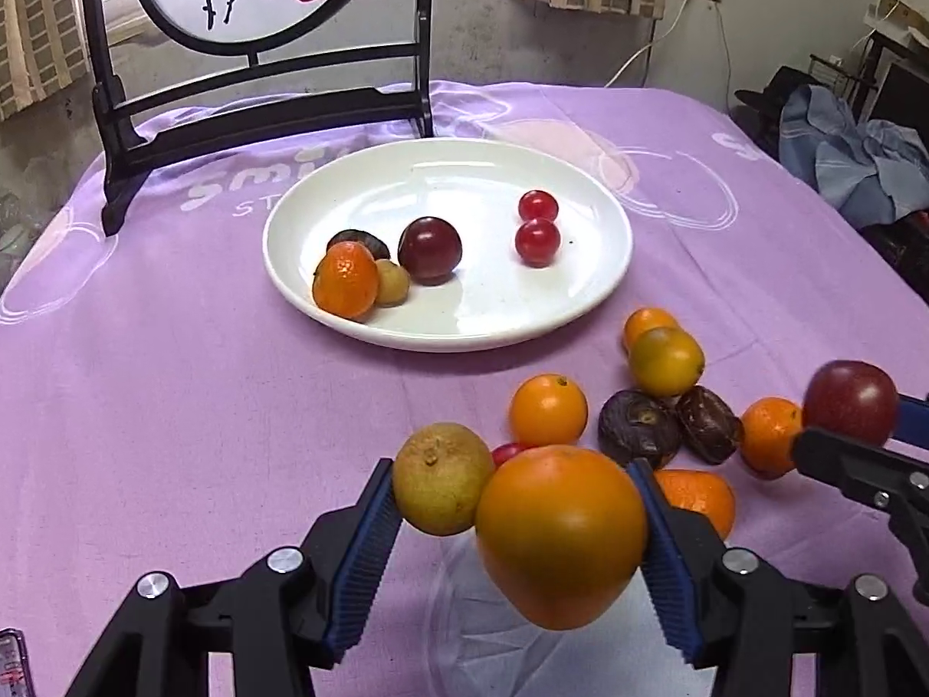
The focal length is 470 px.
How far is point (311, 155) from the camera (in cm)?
41.2
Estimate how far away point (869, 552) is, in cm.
19.5
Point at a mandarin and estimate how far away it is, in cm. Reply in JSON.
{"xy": [344, 280], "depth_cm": 24.2}
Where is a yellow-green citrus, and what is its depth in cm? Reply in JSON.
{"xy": [442, 478], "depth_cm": 10.1}
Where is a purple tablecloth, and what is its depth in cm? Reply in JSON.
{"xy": [174, 386], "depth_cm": 23.0}
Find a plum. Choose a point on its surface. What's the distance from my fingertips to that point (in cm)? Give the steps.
Where the fingertips would meet: at (510, 476), depth ~ 13.1 cm
Plum: at (431, 249), depth ~ 27.8 cm
Ahead = object depth - fingertip depth = 27.8 - 13.1 = 14.7 cm
Right of the fingertips ~ -4.8 cm
Down from the fingertips ~ -9.8 cm
Distance = sqrt(ahead**2 + right**2 + down**2) = sqrt(14.7**2 + (-4.8)**2 + (-9.8)**2) = 18.3 cm
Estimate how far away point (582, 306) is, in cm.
25.1
